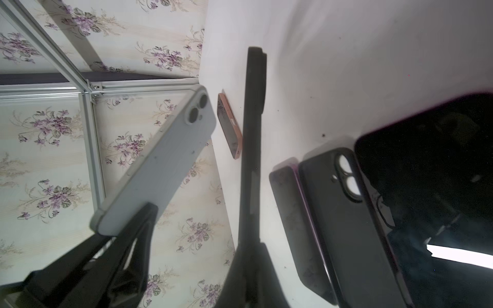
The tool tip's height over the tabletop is 10.4cm.
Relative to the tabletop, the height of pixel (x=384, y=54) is 0.0cm.
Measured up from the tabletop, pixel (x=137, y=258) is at 18.1cm.
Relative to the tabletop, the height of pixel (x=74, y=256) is 21.5cm.
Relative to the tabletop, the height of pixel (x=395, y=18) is 0.0cm.
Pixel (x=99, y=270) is 19.8cm above the tabletop.
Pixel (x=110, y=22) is 23.4cm above the tabletop.
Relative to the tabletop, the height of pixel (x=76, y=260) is 21.3cm.
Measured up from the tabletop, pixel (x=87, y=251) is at 20.6cm.
